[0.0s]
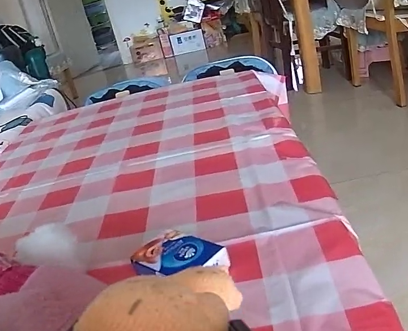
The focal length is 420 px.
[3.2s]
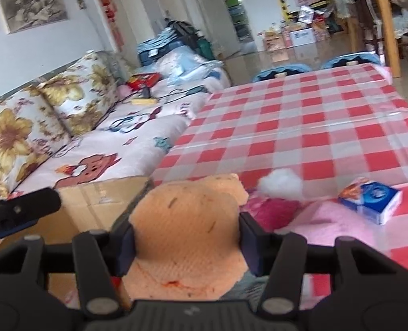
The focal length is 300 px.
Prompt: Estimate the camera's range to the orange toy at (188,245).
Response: approx. 0.11 metres

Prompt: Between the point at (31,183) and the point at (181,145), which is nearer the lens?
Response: the point at (181,145)

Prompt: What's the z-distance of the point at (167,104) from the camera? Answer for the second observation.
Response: approx. 1.36 metres

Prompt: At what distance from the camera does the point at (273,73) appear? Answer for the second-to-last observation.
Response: approx. 0.98 metres

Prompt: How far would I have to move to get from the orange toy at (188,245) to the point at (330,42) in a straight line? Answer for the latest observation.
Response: approx. 3.66 metres

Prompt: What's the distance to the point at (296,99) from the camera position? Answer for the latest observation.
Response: approx. 0.70 metres

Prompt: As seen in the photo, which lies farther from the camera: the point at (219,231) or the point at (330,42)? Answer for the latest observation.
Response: the point at (330,42)

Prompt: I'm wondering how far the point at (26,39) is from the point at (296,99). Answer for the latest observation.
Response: approx. 1.44 metres

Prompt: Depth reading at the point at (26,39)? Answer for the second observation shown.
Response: approx. 1.31 metres

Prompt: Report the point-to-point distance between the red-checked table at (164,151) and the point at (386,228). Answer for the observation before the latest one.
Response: approx. 0.68 metres

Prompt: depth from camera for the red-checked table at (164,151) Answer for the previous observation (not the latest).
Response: approx. 0.59 metres

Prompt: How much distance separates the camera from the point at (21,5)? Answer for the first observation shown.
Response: approx. 3.31 metres

